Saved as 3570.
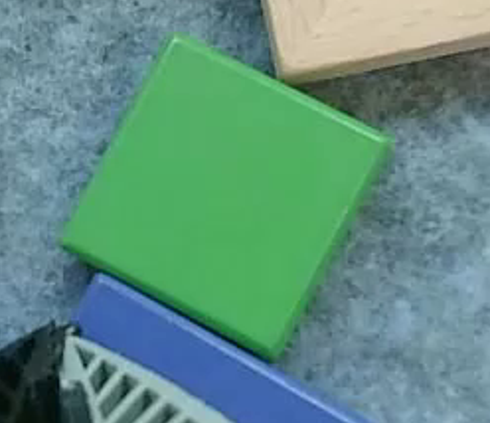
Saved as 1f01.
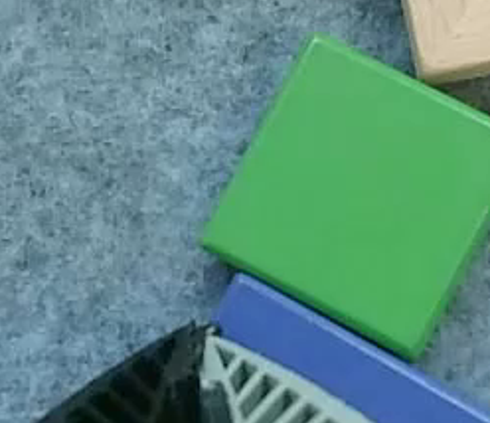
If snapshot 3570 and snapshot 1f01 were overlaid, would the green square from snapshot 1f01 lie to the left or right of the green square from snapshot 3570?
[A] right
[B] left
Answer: A
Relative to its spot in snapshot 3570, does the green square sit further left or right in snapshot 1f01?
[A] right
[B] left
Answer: A
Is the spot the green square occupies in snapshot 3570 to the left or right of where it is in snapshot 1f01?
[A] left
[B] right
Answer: A
